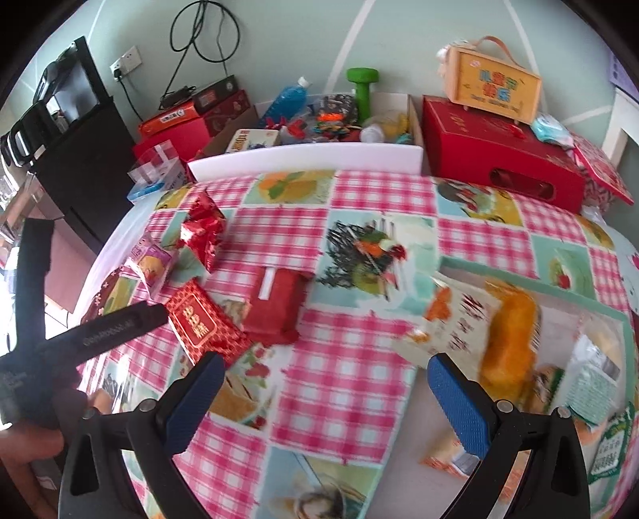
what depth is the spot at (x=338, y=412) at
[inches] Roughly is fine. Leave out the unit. 7
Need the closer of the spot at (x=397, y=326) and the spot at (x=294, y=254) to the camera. spot at (x=397, y=326)
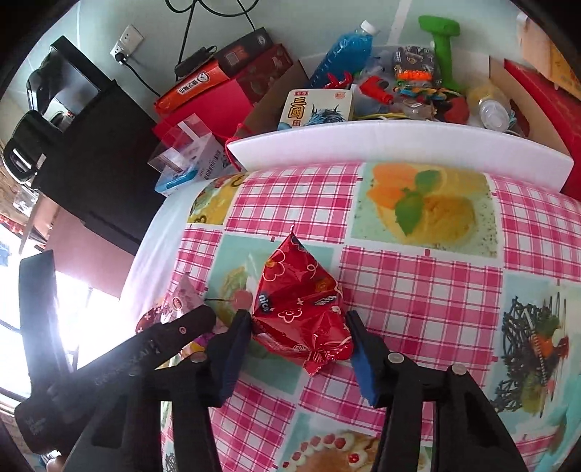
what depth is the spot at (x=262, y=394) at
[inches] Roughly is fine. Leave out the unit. 6
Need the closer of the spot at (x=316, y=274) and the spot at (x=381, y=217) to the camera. spot at (x=316, y=274)
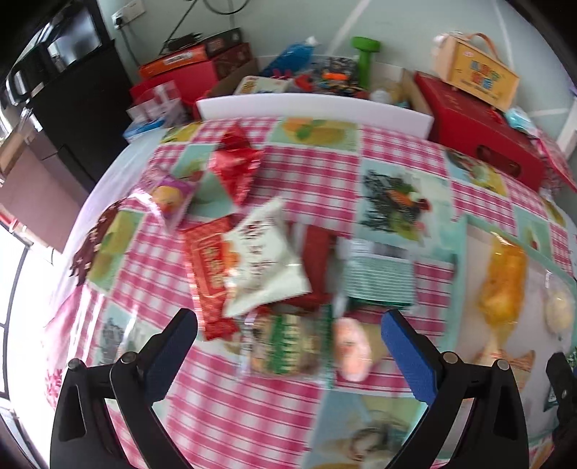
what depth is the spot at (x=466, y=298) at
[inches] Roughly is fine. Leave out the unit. 6
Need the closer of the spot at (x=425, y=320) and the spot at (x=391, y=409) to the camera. spot at (x=391, y=409)
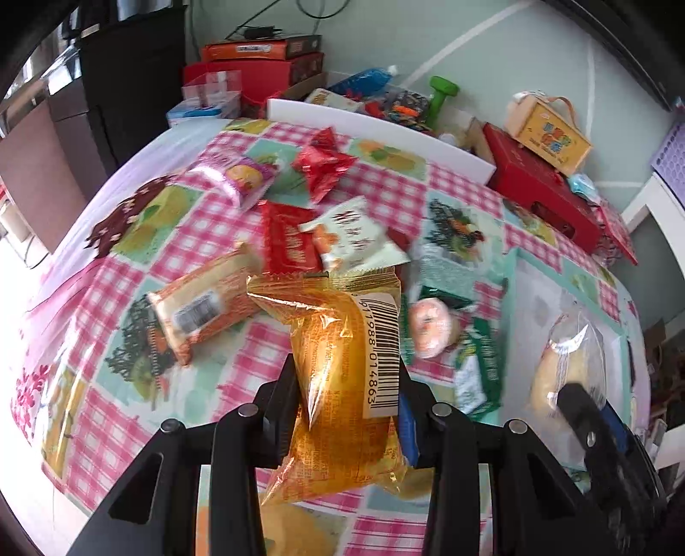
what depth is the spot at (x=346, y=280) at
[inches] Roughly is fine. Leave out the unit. 4
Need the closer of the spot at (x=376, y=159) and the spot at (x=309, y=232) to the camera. spot at (x=309, y=232)
